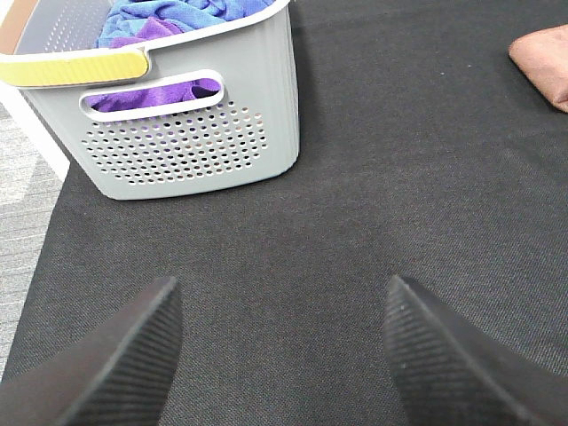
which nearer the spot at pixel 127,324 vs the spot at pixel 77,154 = The spot at pixel 127,324.
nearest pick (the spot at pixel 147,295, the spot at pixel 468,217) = The spot at pixel 147,295.
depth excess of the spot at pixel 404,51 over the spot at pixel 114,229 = 0.137 metres.
